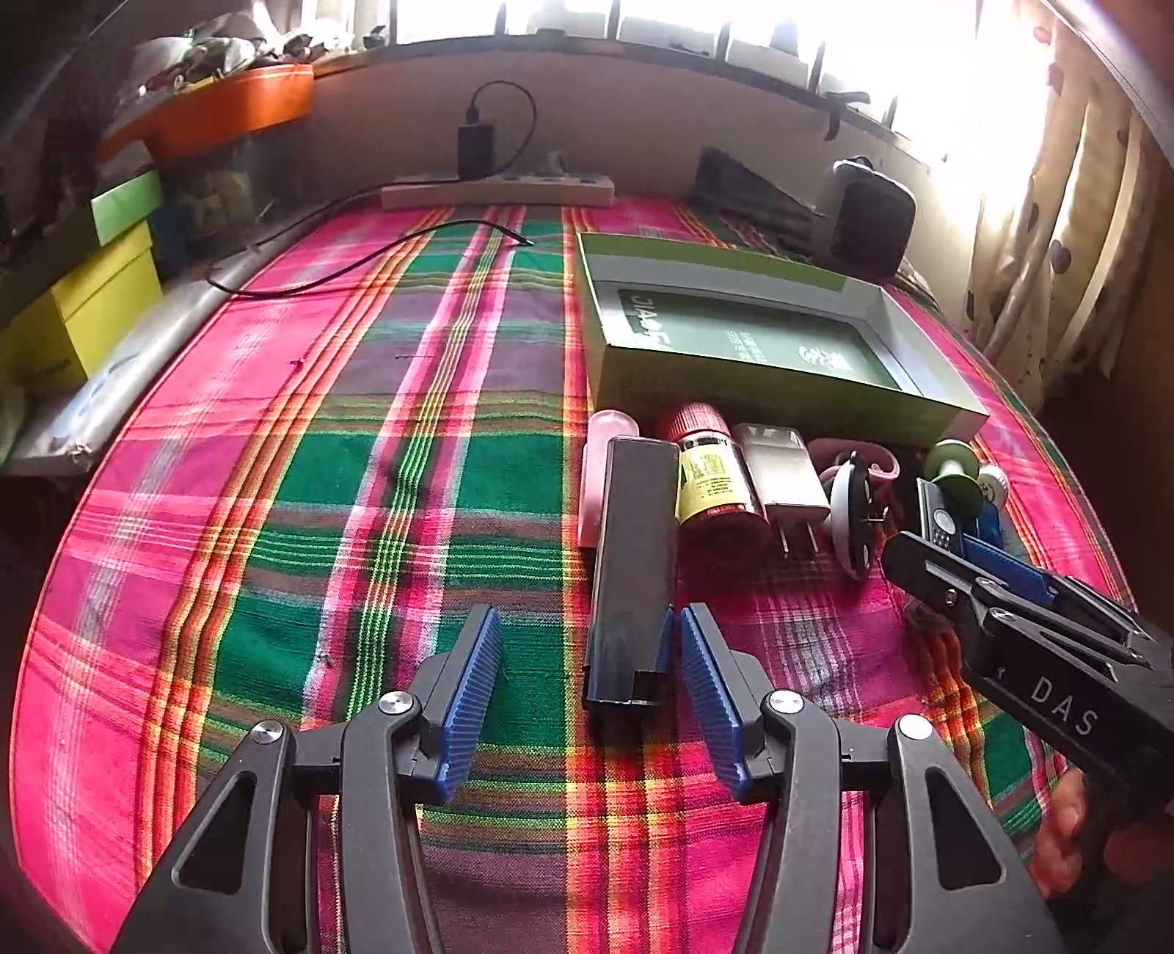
Guess how far the power strip at (x=500, y=193) is from the lens. Answer in cm. Reply in plain English.
Answer:
Looking through the camera, the power strip at (x=500, y=193) is about 39.5 cm away.
the long black bar at (x=635, y=551) how wide
Answer in cm. Reply in plain English.
Answer:
A grasp on the long black bar at (x=635, y=551) requires a jaw opening of about 2.2 cm.
